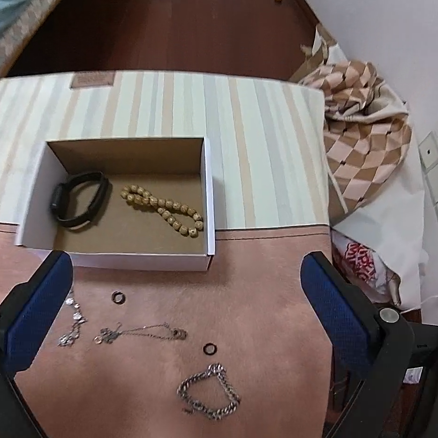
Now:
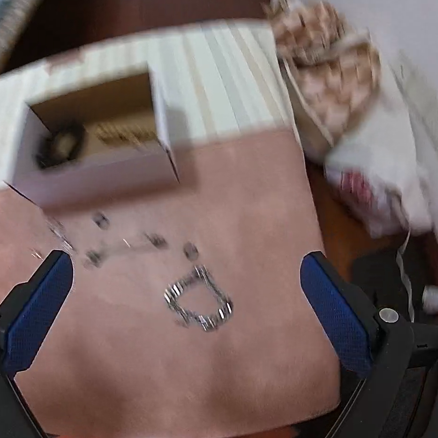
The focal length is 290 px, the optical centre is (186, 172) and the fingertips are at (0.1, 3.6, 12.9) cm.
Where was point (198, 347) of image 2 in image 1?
[201, 432]
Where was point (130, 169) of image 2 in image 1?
[162, 261]
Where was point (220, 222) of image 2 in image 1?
[243, 323]
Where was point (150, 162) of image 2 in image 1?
[186, 261]
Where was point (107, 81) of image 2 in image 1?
[150, 137]
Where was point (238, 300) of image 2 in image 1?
[246, 397]
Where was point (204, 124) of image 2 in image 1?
[243, 206]
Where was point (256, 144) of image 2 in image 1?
[294, 244]
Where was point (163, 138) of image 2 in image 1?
[208, 241]
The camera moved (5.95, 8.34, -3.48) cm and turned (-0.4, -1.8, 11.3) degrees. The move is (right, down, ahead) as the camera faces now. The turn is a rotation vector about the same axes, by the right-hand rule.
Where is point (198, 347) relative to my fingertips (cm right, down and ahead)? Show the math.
Same point in image 1: (201, 432)
Lens distortion: too large to triangulate
Depth ≈ 23.5 cm
Right of the camera ≈ 1.1 cm
Down from the camera ≈ 16.3 cm
From the fingertips = (right, down, depth) − fingertips = (1.1, 16.3, 23.5) − (0.1, 3.6, 12.9) = (1.0, 12.7, 10.6) cm
Between the fingers? no
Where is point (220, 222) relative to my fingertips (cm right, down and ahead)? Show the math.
Same point in image 1: (243, 323)
Lens distortion: too large to triangulate
Depth ≈ 29.2 cm
Right of the camera = (x − centre x) × depth ÷ focal length = (220 − 186) × 29.2 ÷ 290 = 3.4 cm
Down from the camera = (y − centre y) × depth ÷ focal length = (222 − 172) × 29.2 ÷ 290 = 5.0 cm
From the fingertips = (right, down, depth) − fingertips = (3.4, 5.0, 29.2) − (0.1, 3.6, 12.9) = (3.3, 1.4, 16.3) cm
Between the fingers? no
